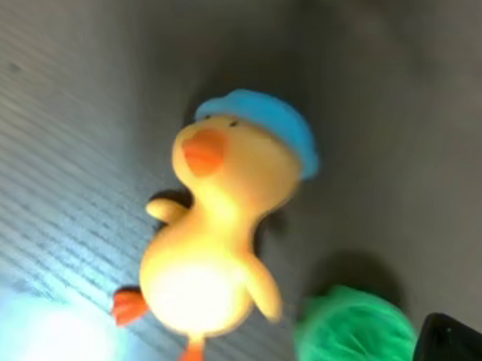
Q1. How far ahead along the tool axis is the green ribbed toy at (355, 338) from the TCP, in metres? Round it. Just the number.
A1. 0.08

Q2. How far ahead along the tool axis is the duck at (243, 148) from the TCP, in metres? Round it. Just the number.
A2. 0.10

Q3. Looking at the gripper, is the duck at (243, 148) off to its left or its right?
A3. right

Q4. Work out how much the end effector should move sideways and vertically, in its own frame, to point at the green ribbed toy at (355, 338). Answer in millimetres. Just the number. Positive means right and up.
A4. [78, -86]

